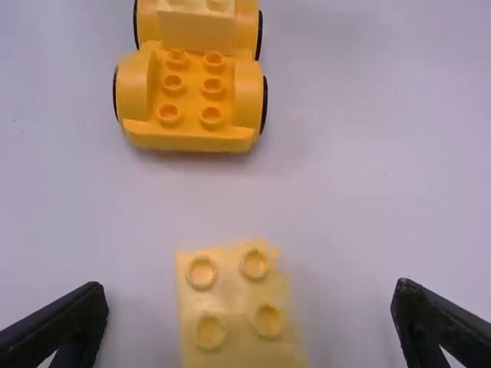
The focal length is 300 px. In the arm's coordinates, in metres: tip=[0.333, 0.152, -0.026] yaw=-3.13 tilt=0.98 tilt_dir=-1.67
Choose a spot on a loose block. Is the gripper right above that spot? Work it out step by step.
Loose block: at (239, 307)
Going straight down, the gripper lands at: (248, 297)
Gap right in the picture ≈ -0.003 m
Gap up in the picture ≈ -0.003 m
Picture right, in the arm's axes = (cos(yaw), sin(yaw)) = (cos(-3.13), sin(-3.13)) = (-1.000, -0.012)
Picture up, in the arm's axes = (-sin(yaw), cos(yaw)) = (0.012, -1.000)
Move = gap right × picture right + gap up × picture up = -0.003 × (-1.000, -0.012) + (-0.003) × (0.012, -1.000) = (0.003, 0.003) m
Goal = tip + move = (0.333, 0.152) + (0.003, 0.003) = (0.336, 0.155) m
Distance to move = √(0.003² + 0.003²) = 0.004 m
Lined up (within 0.02 m)? 0.004 < 0.02, so yes
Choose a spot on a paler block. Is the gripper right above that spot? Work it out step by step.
Paler block: at (197, 29)
Going straight down, the gripper lands at: (248, 297)
Gap right in the picture ≈ -0.024 m
Gap up in the picture ≈ 0.106 m
Picture right, in the arm's axes = (cos(yaw), sin(yaw)) = (cos(-3.13), sin(-3.13)) = (-1.000, -0.012)
Picture up, in the arm's axes = (-sin(yaw), cos(yaw)) = (0.012, -1.000)
Move = gap right × picture right + gap up × picture up = -0.024 × (-1.000, -0.012) + 0.106 × (0.012, -1.000) = (0.025, -0.106) m
Goal = tip + move = (0.333, 0.152) + (0.025, -0.106) = (0.358, 0.046) m
Distance to move = √(0.025² + (-0.106)²) = 0.109 m
Lined up (within 0.02 m)? 0.109 ≥ 0.02, so no
